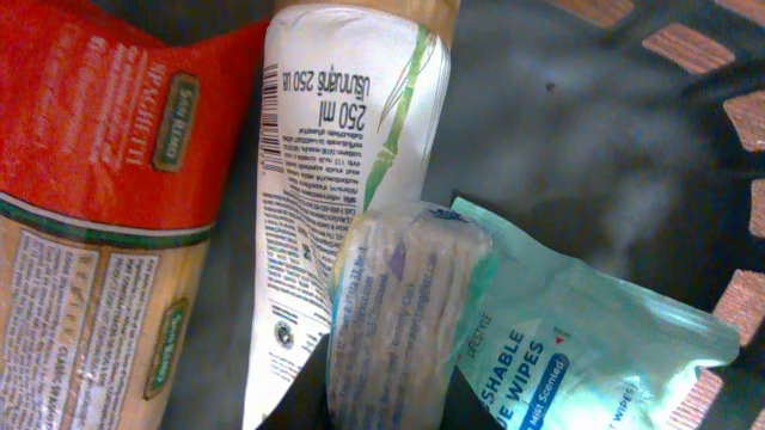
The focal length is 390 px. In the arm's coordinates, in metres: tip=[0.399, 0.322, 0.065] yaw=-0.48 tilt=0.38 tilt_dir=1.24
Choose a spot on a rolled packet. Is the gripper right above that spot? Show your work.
Rolled packet: pixel (401, 298)
Going straight down, the gripper lands at: (380, 352)
Gap right in the image ≈ 0.005 m
Gap up in the image ≈ 0.024 m
Image right, in the arm's axes = (cos(yaw), sin(yaw)) = (cos(-0.48), sin(-0.48)) = (0.887, -0.462)
Image up, in the arm's axes = (-sin(yaw), cos(yaw)) = (0.462, 0.887)
Move = gap right * image right + gap up * image up = 0.005 * (0.887, -0.462) + 0.024 * (0.462, 0.887) = (0.016, 0.019) m
Target = tip + move = (0.399, 0.322) + (0.016, 0.019) = (0.415, 0.341) m
Length of the move = sqrt(0.016^2 + 0.019^2) = 0.025 m
Lined up (within 0.02 m)? 0.025 >= 0.02, so no
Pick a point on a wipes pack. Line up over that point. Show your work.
Wipes pack: pixel (574, 346)
Going straight down, the gripper lands at: (380, 352)
Gap right in the image ≈ 0.049 m
Gap up in the image ≈ 0.001 m
Image right, in the arm's axes = (cos(yaw), sin(yaw)) = (cos(-0.48), sin(-0.48)) = (0.887, -0.462)
Image up, in the arm's axes = (-sin(yaw), cos(yaw)) = (0.462, 0.887)
Move = gap right * image right + gap up * image up = 0.049 * (0.887, -0.462) + 0.001 * (0.462, 0.887) = (0.044, -0.022) m
Target = tip + move = (0.399, 0.322) + (0.044, -0.022) = (0.443, 0.300) m
Length of the move = sqrt(0.044^2 + (-0.022)^2) = 0.049 m
Lined up to begin with (within 0.02 m)? 0.049 >= 0.02, so no
